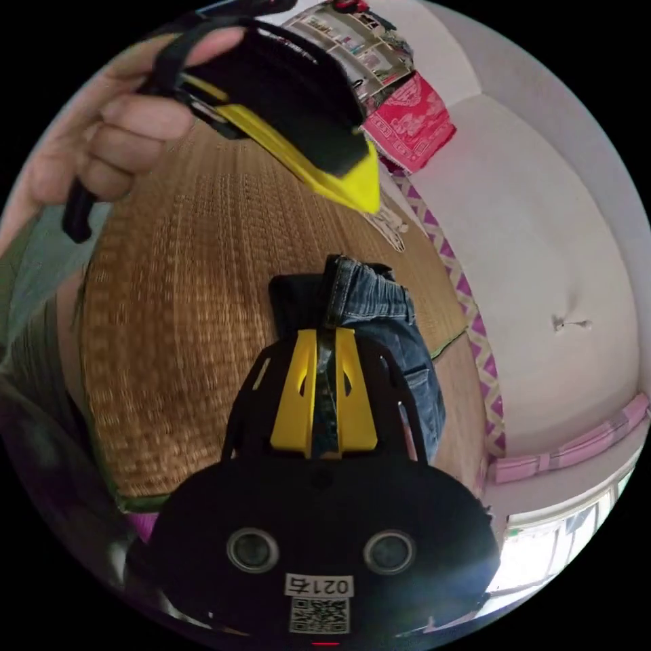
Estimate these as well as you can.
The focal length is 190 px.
How far apart are the spot at column 451, row 262 and the spot at column 196, row 447 in real space, point to point? Round it. Tell me briefly. 2.6 metres
So which is further, the spot at column 196, row 447 or the spot at column 451, row 262? Answer in a sentence. The spot at column 451, row 262 is the more distant one.
Given 1 metre, is the spot at column 414, row 192 nearer the camera than that? (yes/no) No.
Between the spot at column 477, row 293 and the spot at column 424, row 215, which is further from where the shot was taken? Tell me briefly. Probably the spot at column 424, row 215.
